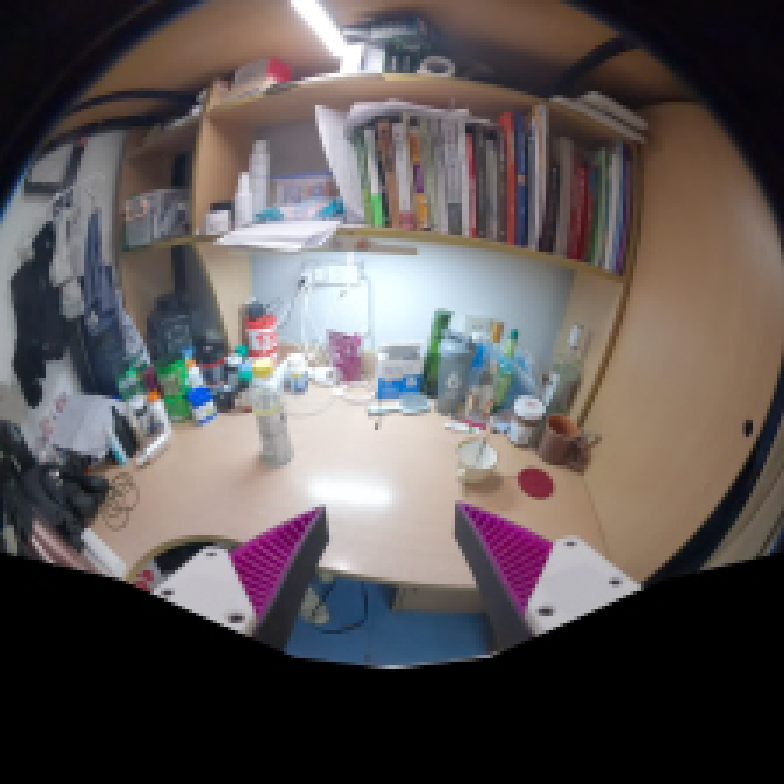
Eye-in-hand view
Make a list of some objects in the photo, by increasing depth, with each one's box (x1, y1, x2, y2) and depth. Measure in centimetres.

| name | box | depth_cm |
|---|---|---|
| book | [553, 136, 574, 256] | 41.6 |
| book | [497, 112, 518, 245] | 44.8 |
| book | [392, 119, 413, 231] | 45.1 |
| book | [374, 119, 399, 228] | 48.0 |
| book | [539, 161, 560, 252] | 51.2 |
| book | [441, 119, 462, 234] | 51.3 |
| book | [410, 119, 430, 231] | 53.9 |
| clear plastic bottle | [248, 360, 294, 466] | 55.1 |
| red round coaster | [518, 469, 553, 500] | 63.6 |
| brown mug | [539, 413, 598, 472] | 65.5 |
| gray tumbler | [438, 329, 476, 416] | 73.9 |
| green glass bottle | [424, 308, 452, 399] | 80.0 |
| blue and white box | [378, 343, 424, 399] | 84.2 |

